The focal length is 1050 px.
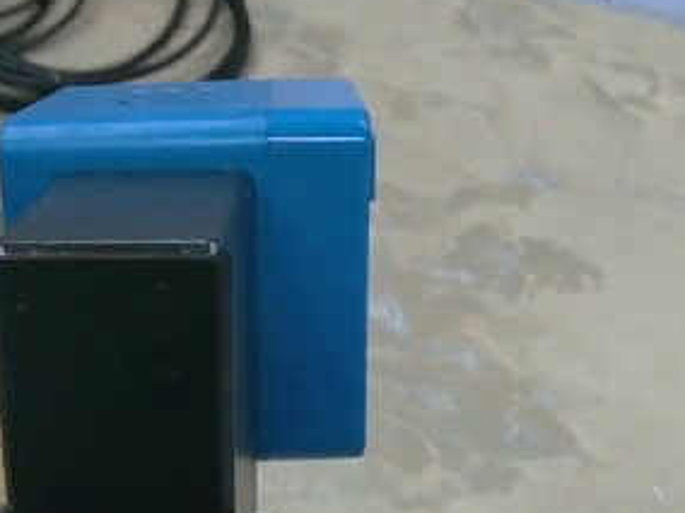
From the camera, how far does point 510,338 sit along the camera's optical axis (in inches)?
16.84

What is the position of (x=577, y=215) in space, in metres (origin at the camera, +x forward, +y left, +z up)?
(0.477, -0.098, 0.016)

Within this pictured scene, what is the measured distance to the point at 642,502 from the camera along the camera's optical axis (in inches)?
14.96

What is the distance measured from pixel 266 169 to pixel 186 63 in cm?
39.5

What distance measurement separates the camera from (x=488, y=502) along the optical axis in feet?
1.233

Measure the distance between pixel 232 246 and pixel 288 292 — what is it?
3.6cm

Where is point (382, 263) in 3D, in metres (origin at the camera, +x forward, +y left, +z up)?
(0.452, -0.015, -0.004)

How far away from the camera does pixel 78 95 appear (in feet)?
0.588

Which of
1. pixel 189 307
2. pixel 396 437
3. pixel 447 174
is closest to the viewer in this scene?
pixel 189 307

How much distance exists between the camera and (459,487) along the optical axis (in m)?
0.379

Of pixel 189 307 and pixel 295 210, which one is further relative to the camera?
pixel 295 210

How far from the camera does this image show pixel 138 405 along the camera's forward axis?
0.401ft

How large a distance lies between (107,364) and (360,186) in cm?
5.6

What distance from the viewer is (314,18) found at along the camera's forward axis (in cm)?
57.2

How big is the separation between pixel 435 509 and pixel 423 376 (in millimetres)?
58

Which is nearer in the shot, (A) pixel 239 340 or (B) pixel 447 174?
(A) pixel 239 340

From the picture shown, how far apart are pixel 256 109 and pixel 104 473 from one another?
0.068m

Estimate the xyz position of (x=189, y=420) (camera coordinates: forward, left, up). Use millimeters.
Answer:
(123, 18, -20)

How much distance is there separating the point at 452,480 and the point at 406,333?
68mm

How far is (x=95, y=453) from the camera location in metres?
0.123

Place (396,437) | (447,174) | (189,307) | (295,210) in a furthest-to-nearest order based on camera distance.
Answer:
1. (447,174)
2. (396,437)
3. (295,210)
4. (189,307)

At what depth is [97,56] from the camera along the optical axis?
54.4 cm
